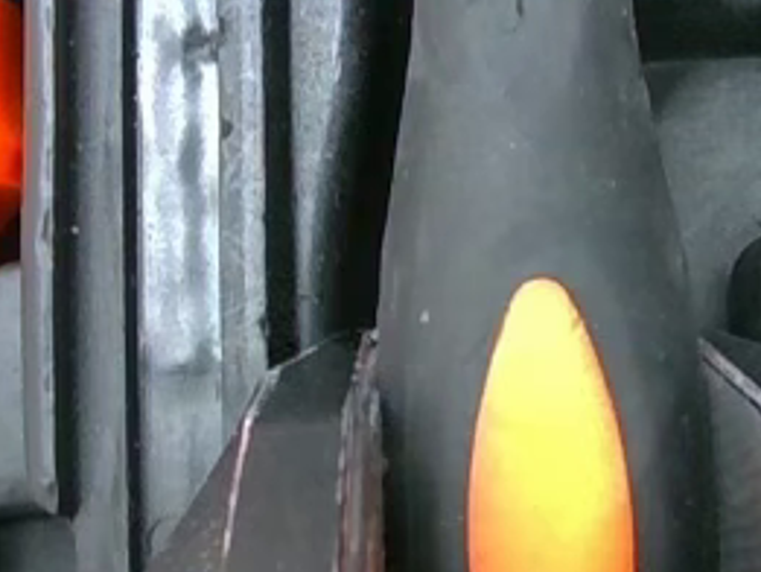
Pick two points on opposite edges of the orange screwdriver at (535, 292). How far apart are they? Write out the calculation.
Actual span: about 2.2 cm
Opposite edges: (384, 298), (687, 287)
Span in the image = sqrt((687 - 384)^2 + (298 - 287)^2) = 303 px
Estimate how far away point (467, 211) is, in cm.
7.9
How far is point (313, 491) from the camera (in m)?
0.068
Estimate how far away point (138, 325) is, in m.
0.097
